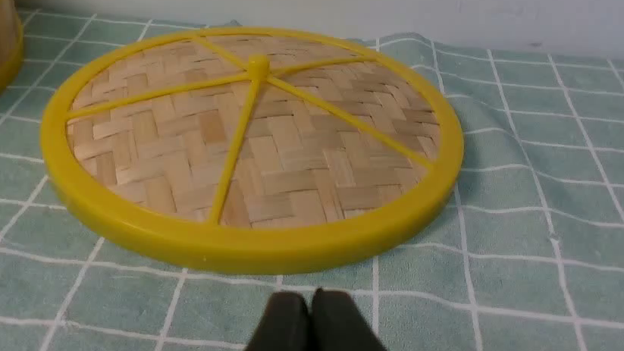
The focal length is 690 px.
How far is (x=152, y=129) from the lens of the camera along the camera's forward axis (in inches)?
15.43

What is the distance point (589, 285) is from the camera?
0.358 m

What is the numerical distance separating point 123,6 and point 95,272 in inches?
12.44

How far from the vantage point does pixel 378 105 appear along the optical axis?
0.439m

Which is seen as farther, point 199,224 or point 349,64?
point 349,64

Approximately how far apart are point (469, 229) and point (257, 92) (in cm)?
14.9

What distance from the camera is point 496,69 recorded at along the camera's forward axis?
1.802 feet

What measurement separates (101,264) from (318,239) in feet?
0.353

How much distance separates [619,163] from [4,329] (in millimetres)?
375

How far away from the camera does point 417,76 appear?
1.629ft

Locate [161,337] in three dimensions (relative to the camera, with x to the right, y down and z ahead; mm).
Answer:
(-66, 72, 303)

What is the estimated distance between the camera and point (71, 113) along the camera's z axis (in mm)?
407

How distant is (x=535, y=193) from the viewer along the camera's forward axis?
1.354 ft

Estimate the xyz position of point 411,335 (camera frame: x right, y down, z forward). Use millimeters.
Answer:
(45, 73, 320)

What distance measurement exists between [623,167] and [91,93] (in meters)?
0.340

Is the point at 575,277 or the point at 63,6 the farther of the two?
the point at 63,6

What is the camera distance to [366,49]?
20.59 inches

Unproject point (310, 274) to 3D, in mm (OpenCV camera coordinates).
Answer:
(-1, 49, 345)

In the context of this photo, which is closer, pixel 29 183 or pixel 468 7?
pixel 29 183

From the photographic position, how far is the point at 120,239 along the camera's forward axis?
34.3 centimetres

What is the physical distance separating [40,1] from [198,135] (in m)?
0.283
